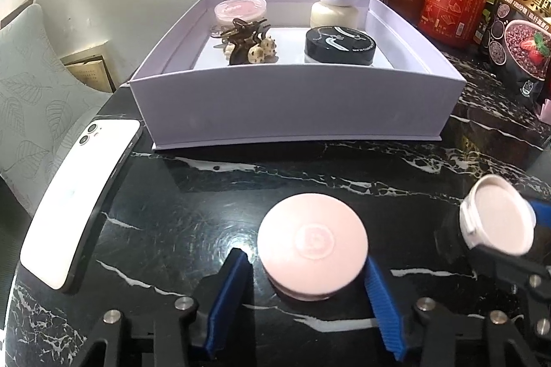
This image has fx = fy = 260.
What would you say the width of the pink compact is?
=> 4.9 cm, roughly.
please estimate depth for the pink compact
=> The depth is 10.9 cm.
